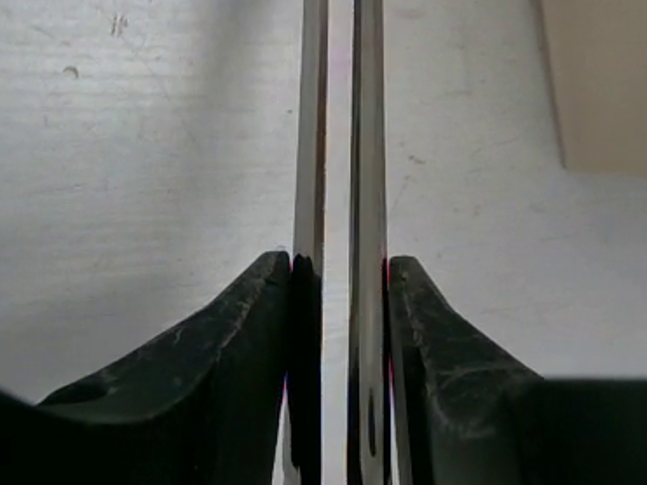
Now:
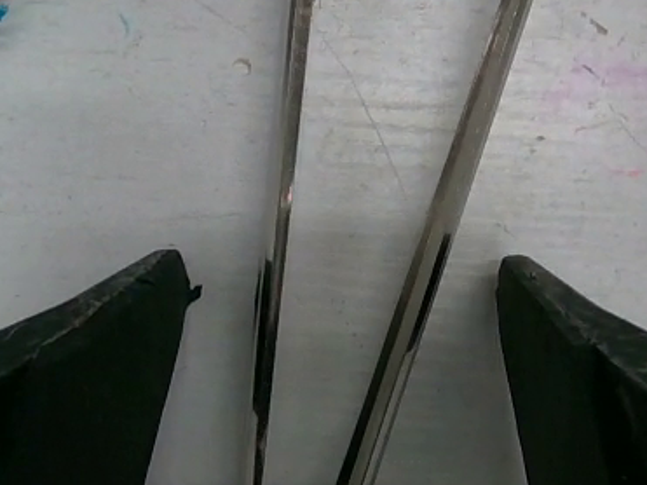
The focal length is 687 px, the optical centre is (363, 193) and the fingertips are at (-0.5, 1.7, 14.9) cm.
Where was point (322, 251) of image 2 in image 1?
[149, 204]
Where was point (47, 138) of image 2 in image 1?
out of view
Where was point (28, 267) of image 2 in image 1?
out of view
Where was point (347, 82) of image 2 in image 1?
[154, 81]
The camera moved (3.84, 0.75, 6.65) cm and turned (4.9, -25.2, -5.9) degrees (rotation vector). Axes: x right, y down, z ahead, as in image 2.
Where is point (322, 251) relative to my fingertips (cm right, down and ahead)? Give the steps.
Same point in image 1: (149, 204)
Lens distortion: small
With the camera's turn undone = (149, 204) rotated by (-4.9, 25.2, 5.9) degrees = (455, 256)
Parallax in x = 455 − 322 = 133 px
Pixels from centre = 455 − 363 = 92 px
Depth = (focal length × move right − pixels from centre × move ahead) ÷ parallax = (687 × 3.84 − 92 × 6.65) ÷ 133 = (2638.08 − 611.8) ÷ 133 = 2026.28 ÷ 133 = 15.2 cm
Right of the camera = (x − centre x) × depth ÷ focal length = (322 − 363) × 15.2 ÷ 687 = -0.9 cm
Down from the camera = (y − centre y) × depth ÷ focal length = (251 − 193) × 15.2 ÷ 687 = 1.3 cm
From the fingertips = (right, down, depth) − fingertips = (-0.9, 1.3, 15.2) − (-0.5, 1.7, 14.9) = (-0.4, -0.4, 0.3) cm
Between the fingers? maybe
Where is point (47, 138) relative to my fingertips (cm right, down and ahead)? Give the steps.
Same point in image 1: out of view, so can't triangulate
Depth by eye ≈ 15.4 cm
Right of the camera = (x − centre x) × depth ÷ focal length = (47 − 363) × 15.4 ÷ 687 = -7.1 cm
Down from the camera = (y − centre y) × depth ÷ focal length = (138 − 193) × 15.4 ÷ 687 = -1.2 cm
From the fingertips = (right, down, depth) − fingertips = (-7.1, -1.2, 15.4) − (-0.5, 1.7, 14.9) = (-6.6, -2.9, 0.5) cm
Between the fingers? no
